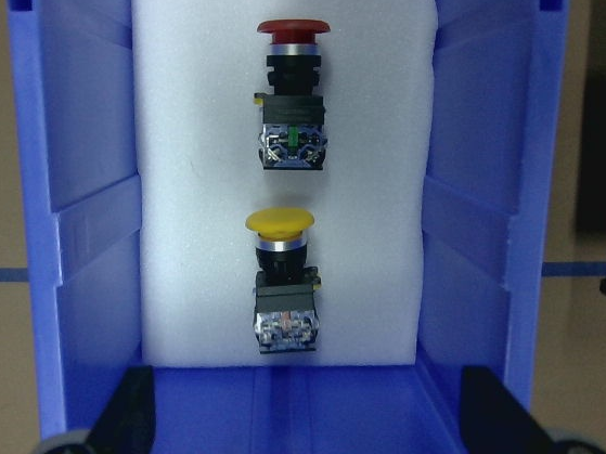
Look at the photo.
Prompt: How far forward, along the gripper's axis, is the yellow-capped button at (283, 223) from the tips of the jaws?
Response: Approximately 125 mm

